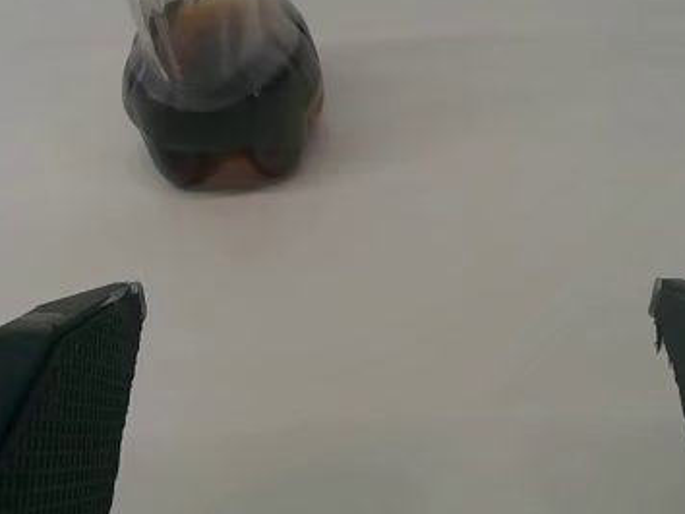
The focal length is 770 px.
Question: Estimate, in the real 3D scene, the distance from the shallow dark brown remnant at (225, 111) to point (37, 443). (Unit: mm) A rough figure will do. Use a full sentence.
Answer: The distance separating the shallow dark brown remnant at (225, 111) and point (37, 443) is roughly 154 mm.

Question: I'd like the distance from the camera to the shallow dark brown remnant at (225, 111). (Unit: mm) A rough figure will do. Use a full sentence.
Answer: The estimated depth of the shallow dark brown remnant at (225, 111) from the camera is 210 mm.

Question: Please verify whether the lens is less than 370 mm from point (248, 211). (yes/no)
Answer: Yes

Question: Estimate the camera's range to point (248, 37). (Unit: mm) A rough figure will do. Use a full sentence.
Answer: Point (248, 37) lies at roughly 207 mm from the camera.

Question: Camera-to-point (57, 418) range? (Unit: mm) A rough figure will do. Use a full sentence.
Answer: The scene depth at point (57, 418) is 71 mm.

